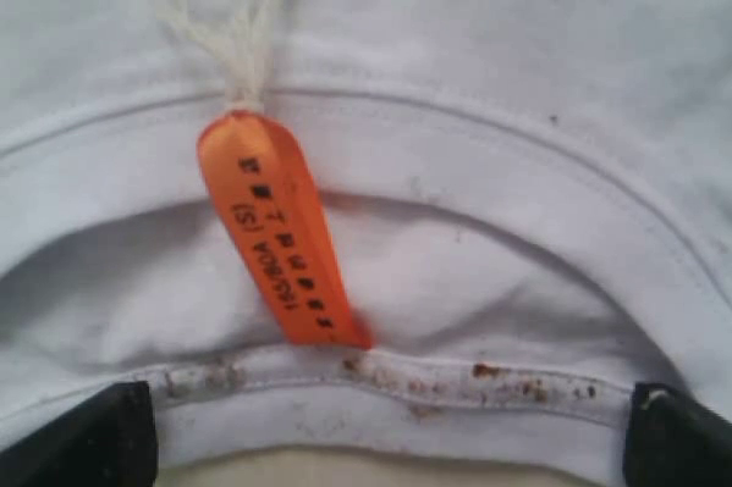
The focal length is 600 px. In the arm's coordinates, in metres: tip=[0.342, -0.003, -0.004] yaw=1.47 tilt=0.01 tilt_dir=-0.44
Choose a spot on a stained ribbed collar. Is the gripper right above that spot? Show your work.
Stained ribbed collar: pixel (403, 391)
Going straight down, the gripper lands at: (396, 396)
Gap right in the image: about 0.002 m
Gap up in the image: about 0.002 m
Image right, in the arm's axes = (cos(yaw), sin(yaw)) = (cos(1.47), sin(1.47)) = (0.101, 0.995)
Image up, in the arm's axes = (-sin(yaw), cos(yaw)) = (-0.995, 0.101)
Move = gap right * image right + gap up * image up = 0.002 * (0.101, 0.995) + 0.002 * (-0.995, 0.101) = (-0.002, 0.002) m
Target = tip + move = (0.342, -0.003) + (-0.002, 0.002) = (0.340, -0.001) m
Distance to move = sqrt((-0.002)^2 + 0.002^2) = 0.003 m
Lined up (within 0.02 m)? 0.003 < 0.02, so yes
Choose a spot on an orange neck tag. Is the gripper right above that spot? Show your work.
Orange neck tag: pixel (275, 233)
Going straight down, the gripper lands at: (396, 396)
Gap right in the image: about -0.022 m
Gap up in the image: about 0.040 m
Image right, in the arm's axes = (cos(yaw), sin(yaw)) = (cos(1.47), sin(1.47)) = (0.101, 0.995)
Image up, in the arm's axes = (-sin(yaw), cos(yaw)) = (-0.995, 0.101)
Move = gap right * image right + gap up * image up = -0.022 * (0.101, 0.995) + 0.040 * (-0.995, 0.101) = (-0.042, -0.018) m
Target = tip + move = (0.342, -0.003) + (-0.042, -0.018) = (0.300, -0.021) m
Distance to move = sqrt((-0.042)^2 + (-0.018)^2) = 0.046 m
Lined up (within 0.02 m)? 0.046 >= 0.02, so no
